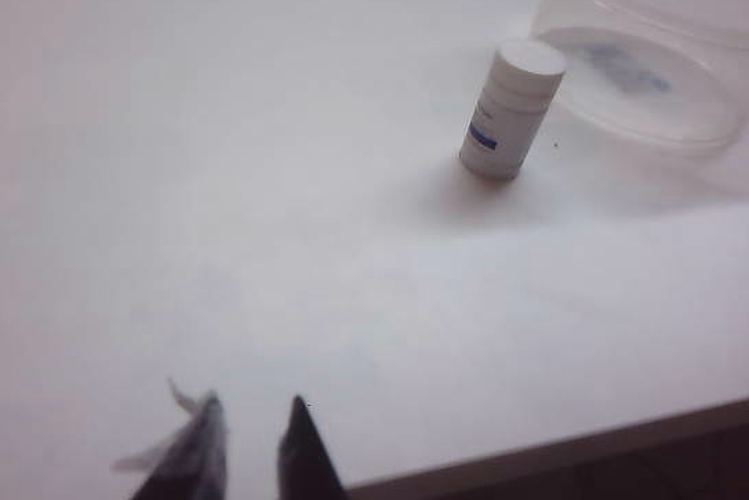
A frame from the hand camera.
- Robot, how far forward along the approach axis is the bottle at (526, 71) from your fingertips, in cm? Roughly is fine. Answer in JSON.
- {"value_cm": 20}
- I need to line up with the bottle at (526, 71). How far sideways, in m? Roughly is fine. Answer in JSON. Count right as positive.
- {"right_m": 0.10}
